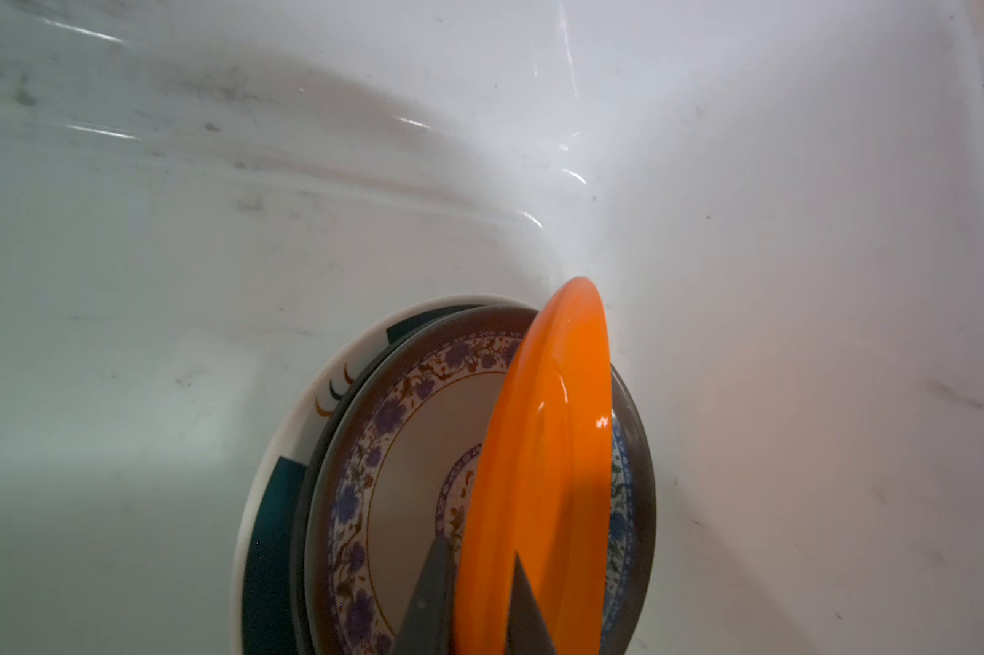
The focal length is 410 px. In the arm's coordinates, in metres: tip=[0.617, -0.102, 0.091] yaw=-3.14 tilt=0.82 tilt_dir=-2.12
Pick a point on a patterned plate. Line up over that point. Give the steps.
Patterned plate: at (402, 471)
Going straight down, the gripper lands at: (394, 507)
Gap right in the image ≈ 0.002 m
Gap up in the image ≈ 0.012 m
Image right, in the arm's axes = (cos(yaw), sin(yaw)) = (cos(-3.14), sin(-3.14)) = (-1.000, -0.002)
Image up, in the arm's axes = (-sin(yaw), cos(yaw)) = (0.002, -1.000)
Move = gap right × image right + gap up × image up = 0.002 × (-1.000, -0.002) + 0.012 × (0.002, -1.000) = (-0.002, -0.012) m
Goal = tip + move = (0.617, -0.102) + (-0.002, -0.012) = (0.615, -0.114) m
Length of the move = √((-0.002)² + (-0.012)²) = 0.012 m
Lined up before the move (within 0.02 m)? 0.012 < 0.02, so yes
